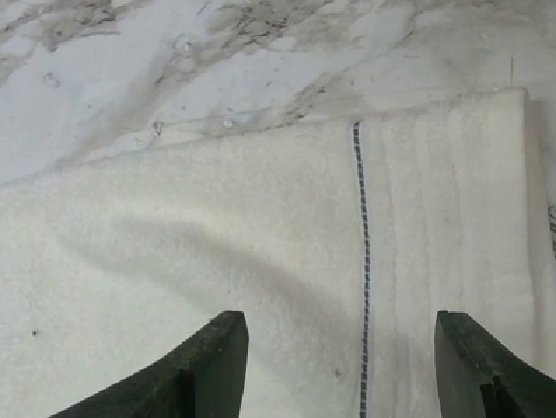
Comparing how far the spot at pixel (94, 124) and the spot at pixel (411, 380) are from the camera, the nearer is the spot at pixel (411, 380).
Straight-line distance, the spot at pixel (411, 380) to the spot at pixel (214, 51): 18.8 centimetres.
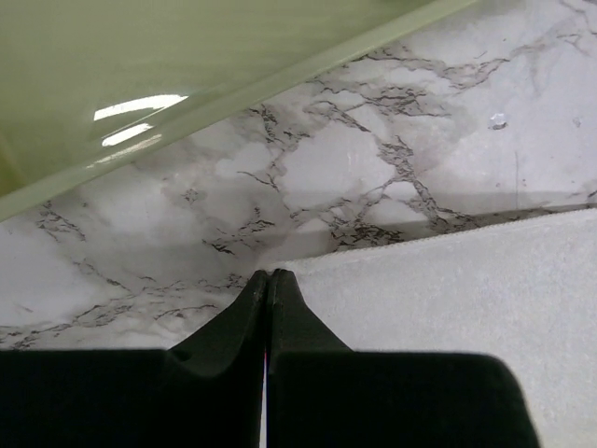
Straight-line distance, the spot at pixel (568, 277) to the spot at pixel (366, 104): 15.5 centimetres.
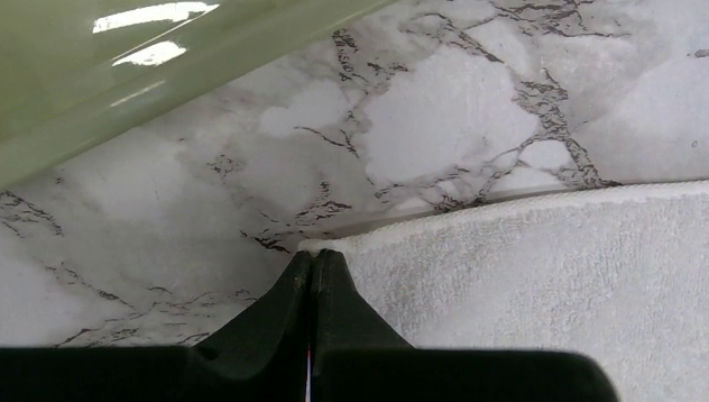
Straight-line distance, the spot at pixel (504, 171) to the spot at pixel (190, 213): 10.3 centimetres.
